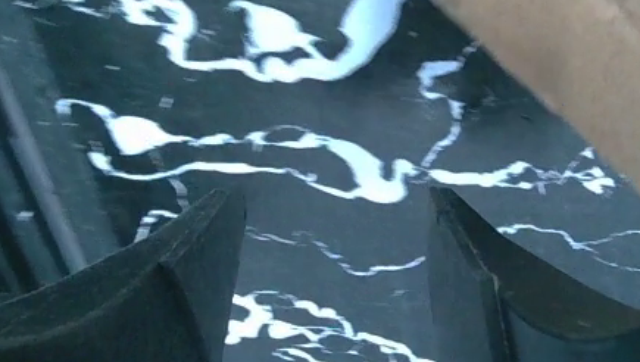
Operator: What distance is there between the surface at (124, 62) and the surface at (130, 187)? Round it.
Robot: Around 5 centimeters.
Operator: Find the distance between the surface at (389, 262) and the camera. Round it.
Robot: Around 20 centimeters.
Operator: The surface at (283, 230) and the surface at (542, 37): which is further from the camera?
Robot: The surface at (283, 230).
Operator: Would you say the surface at (122, 147) sits under 40 centimeters away from the camera? (yes/no)
Robot: Yes.
Operator: Work out how much farther the surface at (130, 187) lies from the camera than the surface at (440, 133) does. Round it.
Robot: Around 5 centimeters.
